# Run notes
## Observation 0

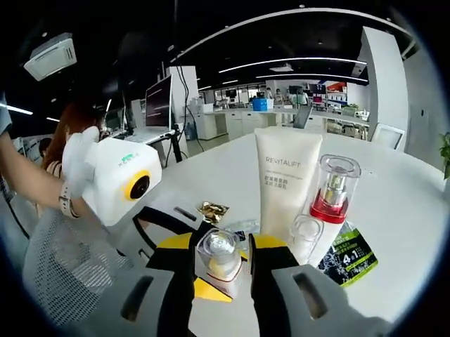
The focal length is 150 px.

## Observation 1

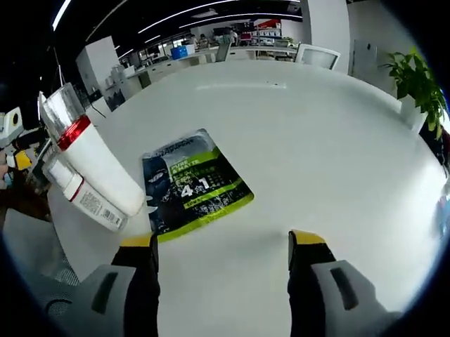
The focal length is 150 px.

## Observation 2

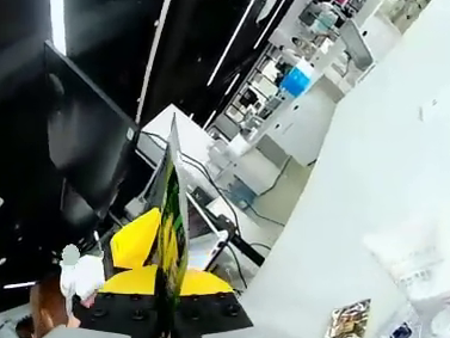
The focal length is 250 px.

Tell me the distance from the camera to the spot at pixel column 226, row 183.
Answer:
around 414.9 centimetres
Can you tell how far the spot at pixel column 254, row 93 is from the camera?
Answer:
around 566.4 centimetres
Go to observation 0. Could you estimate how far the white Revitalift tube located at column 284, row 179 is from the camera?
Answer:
around 12.2 centimetres
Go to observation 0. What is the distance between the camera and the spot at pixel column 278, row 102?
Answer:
around 462.3 centimetres
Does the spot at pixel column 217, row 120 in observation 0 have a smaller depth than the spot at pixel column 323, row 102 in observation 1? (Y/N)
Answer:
N
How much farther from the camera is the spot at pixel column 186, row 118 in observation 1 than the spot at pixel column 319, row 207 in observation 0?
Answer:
18.6 centimetres
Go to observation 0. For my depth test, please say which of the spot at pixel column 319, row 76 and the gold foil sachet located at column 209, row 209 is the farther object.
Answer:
the spot at pixel column 319, row 76
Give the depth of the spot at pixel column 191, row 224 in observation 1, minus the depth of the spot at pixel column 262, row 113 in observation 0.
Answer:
-232.6 centimetres
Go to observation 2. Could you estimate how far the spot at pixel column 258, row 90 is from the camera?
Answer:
around 562.7 centimetres
